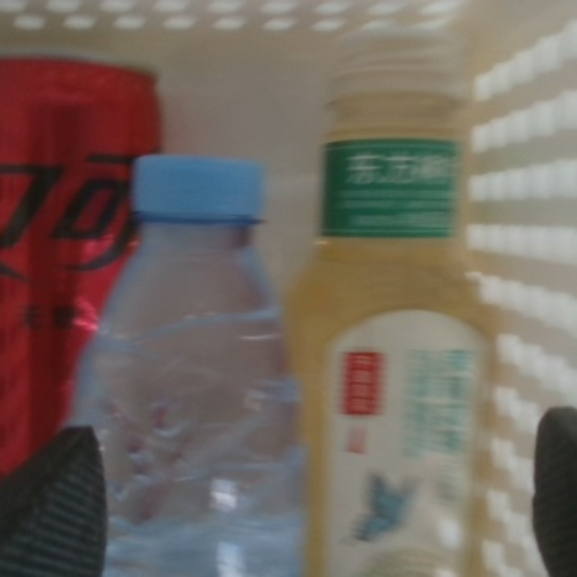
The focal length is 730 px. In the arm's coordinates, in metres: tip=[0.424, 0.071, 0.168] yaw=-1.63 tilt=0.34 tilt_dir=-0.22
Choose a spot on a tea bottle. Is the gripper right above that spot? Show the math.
Tea bottle: pixel (393, 353)
Going straight down, the gripper lands at: (304, 396)
Error right in the image ≈ 0.024 m
Error up in the image ≈ 0.010 m
Image right, in the arm's axes = (cos(yaw), sin(yaw)) = (cos(-1.63), sin(-1.63)) = (-0.059, -0.998)
Image up, in the arm's axes = (-sin(yaw), cos(yaw)) = (0.998, -0.059)
Move = error right × image right + error up × image up = 0.024 × (-0.059, -0.998) + 0.010 × (0.998, -0.059) = (0.009, -0.025) m
New position = tip + move = (0.424, 0.071) + (0.009, -0.025) = (0.433, 0.046) m
Distance to move = √(0.009² + (-0.025)²) = 0.027 m
Lined up (within 0.02 m)? 0.027 ≥ 0.02, so no
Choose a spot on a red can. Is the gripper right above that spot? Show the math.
Red can: pixel (55, 225)
Going straight down, the gripper lands at: (304, 396)
Error right in the image ≈ -0.069 m
Error up in the image ≈ 0.049 m
Image right, in the arm's axes = (cos(yaw), sin(yaw)) = (cos(-1.63), sin(-1.63)) = (-0.059, -0.998)
Image up, in the arm's axes = (-sin(yaw), cos(yaw)) = (0.998, -0.059)
Move = error right × image right + error up × image up = -0.069 × (-0.059, -0.998) + 0.049 × (0.998, -0.059) = (0.053, 0.066) m
New position = tip + move = (0.424, 0.071) + (0.053, 0.066) = (0.477, 0.137) m
Distance to move = √(0.053² + 0.066²) = 0.085 m
Lined up (within 0.02 m)? 0.085 ≥ 0.02, so no
